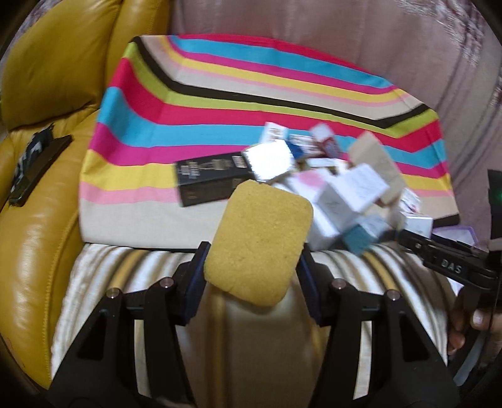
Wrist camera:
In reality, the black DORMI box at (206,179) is five centimetres wide.
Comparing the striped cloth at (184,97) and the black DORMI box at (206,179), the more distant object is the striped cloth.
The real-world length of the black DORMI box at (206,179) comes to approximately eight centimetres.
